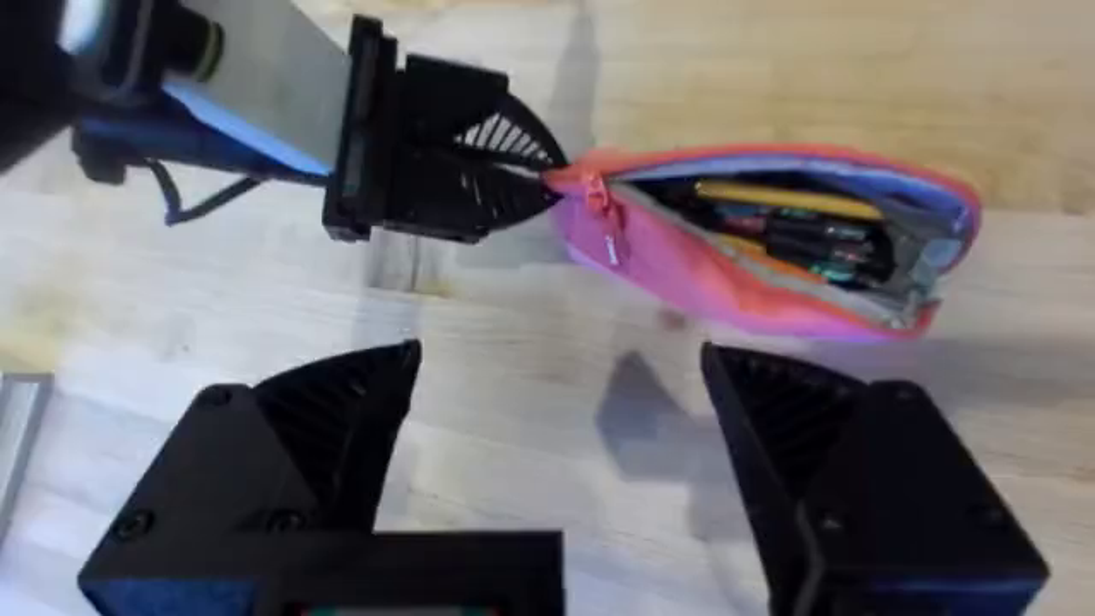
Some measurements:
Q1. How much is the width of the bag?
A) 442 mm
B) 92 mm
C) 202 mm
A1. B) 92 mm

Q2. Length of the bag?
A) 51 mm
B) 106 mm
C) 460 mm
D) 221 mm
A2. D) 221 mm

